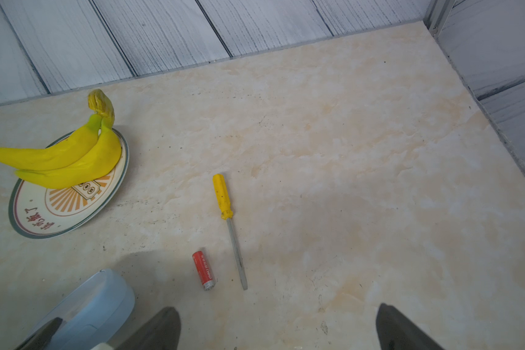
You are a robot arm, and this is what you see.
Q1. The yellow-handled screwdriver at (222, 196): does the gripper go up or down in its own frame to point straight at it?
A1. The gripper should go down.

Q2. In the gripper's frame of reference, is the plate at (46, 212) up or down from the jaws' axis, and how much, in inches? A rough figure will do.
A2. You'd move 3 inches down.

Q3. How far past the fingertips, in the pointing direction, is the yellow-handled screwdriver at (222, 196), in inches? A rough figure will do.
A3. 8 inches more.

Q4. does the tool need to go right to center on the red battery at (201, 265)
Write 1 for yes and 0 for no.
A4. 0

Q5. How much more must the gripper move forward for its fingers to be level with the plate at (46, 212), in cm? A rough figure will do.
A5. Around 21 centimetres forward.

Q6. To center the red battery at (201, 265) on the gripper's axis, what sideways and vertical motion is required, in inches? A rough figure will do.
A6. Go 4 inches left and 4 inches down.

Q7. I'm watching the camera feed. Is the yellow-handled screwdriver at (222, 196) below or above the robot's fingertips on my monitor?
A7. In the photo, the yellow-handled screwdriver at (222, 196) is above the robot's fingertips.

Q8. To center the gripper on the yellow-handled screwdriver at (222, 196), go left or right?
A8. Pretty sure it's left.

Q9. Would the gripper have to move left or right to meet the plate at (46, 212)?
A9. Left, I think.

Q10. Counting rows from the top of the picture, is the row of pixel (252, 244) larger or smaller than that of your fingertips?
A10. The row number is smaller for pixel (252, 244).

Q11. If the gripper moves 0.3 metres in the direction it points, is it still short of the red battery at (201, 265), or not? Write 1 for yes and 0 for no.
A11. 0

